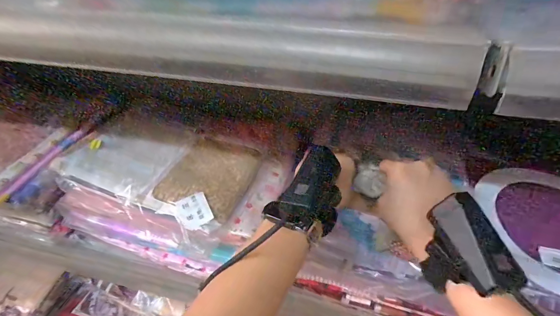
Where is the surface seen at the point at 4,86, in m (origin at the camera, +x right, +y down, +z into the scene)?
(-0.330, -0.086, 0.360)

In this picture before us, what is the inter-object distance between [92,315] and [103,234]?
0.259 meters

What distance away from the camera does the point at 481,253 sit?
207 mm

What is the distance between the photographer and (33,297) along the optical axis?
0.601m

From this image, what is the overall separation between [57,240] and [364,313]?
0.530 meters

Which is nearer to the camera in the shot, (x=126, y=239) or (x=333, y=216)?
(x=333, y=216)

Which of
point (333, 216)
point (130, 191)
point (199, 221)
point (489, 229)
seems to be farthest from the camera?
point (130, 191)

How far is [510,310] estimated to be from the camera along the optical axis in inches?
7.83

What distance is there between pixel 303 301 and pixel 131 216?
27.8 cm

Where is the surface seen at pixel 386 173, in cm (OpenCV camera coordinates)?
(11.8, 1.7, 33.2)

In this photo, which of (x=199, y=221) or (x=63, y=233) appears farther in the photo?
(x=63, y=233)

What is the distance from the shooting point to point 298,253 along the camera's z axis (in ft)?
0.836

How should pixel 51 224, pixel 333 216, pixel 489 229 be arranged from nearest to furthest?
pixel 489 229 < pixel 333 216 < pixel 51 224

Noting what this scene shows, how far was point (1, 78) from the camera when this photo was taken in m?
0.345

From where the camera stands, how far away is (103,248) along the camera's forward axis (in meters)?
0.530

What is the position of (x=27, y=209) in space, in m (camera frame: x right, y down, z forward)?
(-0.400, 0.082, 0.476)

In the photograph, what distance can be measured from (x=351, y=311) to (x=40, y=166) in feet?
1.812

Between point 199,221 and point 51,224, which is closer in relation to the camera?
point 199,221

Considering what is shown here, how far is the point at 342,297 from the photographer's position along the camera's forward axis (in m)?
0.438

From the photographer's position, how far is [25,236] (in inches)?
21.25

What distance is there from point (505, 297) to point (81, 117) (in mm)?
643

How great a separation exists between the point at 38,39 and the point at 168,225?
30.7cm

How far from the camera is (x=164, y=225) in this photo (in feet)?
1.363
